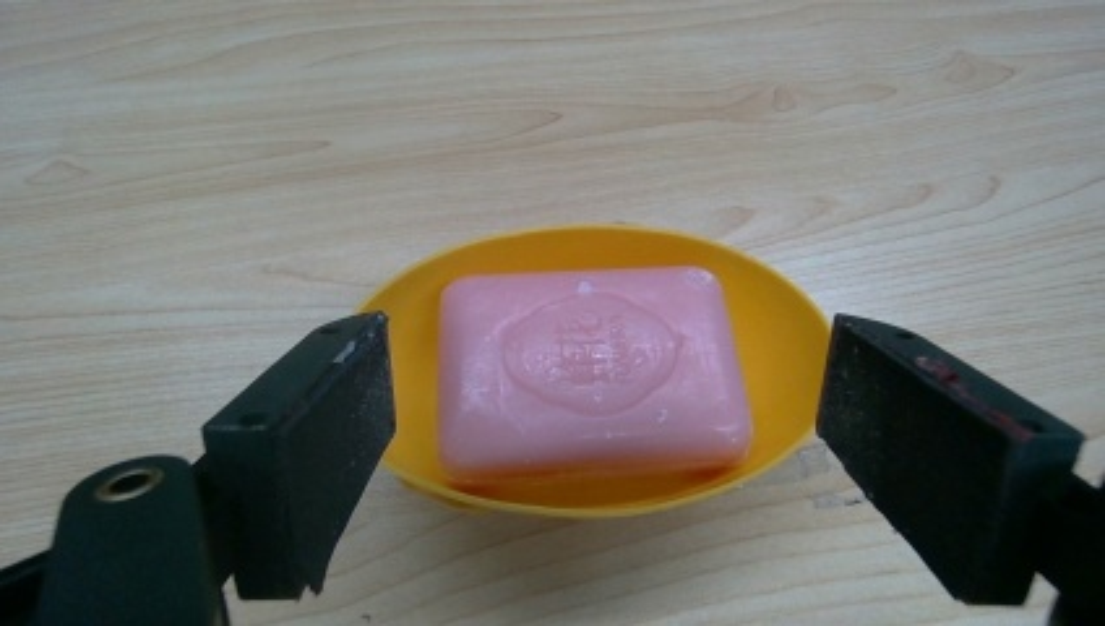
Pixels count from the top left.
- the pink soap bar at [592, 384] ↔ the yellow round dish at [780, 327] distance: 0.06 meters
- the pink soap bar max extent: 0.07 meters
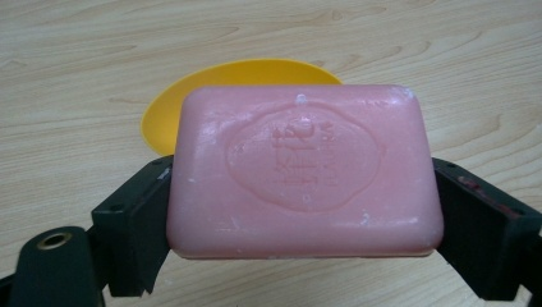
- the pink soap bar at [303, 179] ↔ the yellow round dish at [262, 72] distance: 0.13 meters
